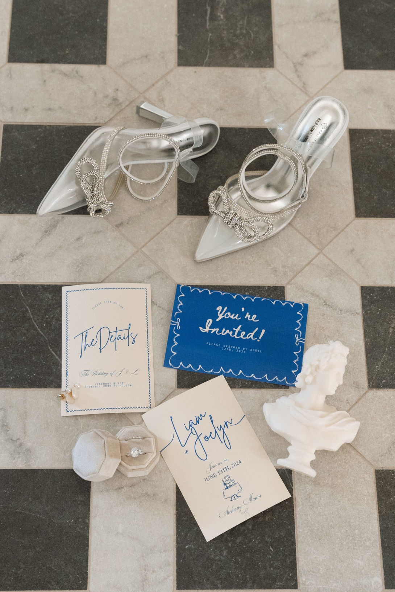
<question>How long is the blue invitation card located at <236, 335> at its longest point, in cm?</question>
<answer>I'd put the blue invitation card located at <236, 335> at 15.5 centimeters.</answer>
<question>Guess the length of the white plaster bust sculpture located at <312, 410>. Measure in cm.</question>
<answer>Around 14.1 centimeters long.</answer>
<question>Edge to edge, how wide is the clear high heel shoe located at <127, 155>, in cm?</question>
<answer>9.3 centimeters wide.</answer>
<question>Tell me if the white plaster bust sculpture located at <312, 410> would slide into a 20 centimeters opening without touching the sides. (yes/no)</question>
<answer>yes</answer>
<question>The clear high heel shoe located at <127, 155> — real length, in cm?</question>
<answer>Around 22.8 centimeters long.</answer>
